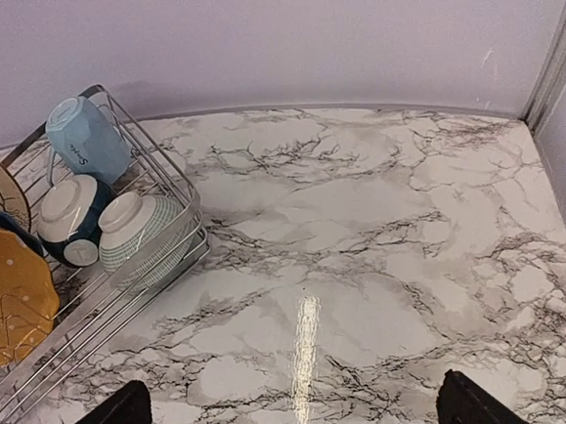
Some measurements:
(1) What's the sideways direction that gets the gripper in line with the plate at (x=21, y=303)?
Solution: left
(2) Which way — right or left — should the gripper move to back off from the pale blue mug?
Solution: right
